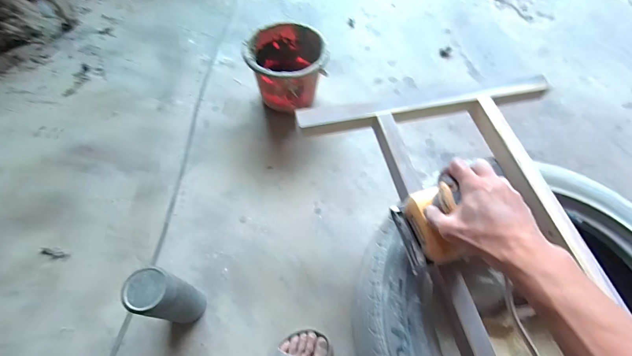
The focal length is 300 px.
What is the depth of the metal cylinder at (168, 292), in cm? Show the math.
Opposite edges: (121, 287), (206, 304)
Real size ~ 15.5 cm
Size in the image = sqrt((206 - 121)**2 + (304 - 287)**2) = 87 px
Depth = focal length * real size / size in the image = 300 * 15.5 / 87 = 53.4 cm
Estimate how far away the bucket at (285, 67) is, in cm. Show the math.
Opposite edges: (285, 22), (285, 112)
Real size ~ 25.7 cm
Size in the image = 112 - 22 = 90 px
Depth = focal length * real size / size in the image = 300 * 25.7 / 90 = 85.7 cm
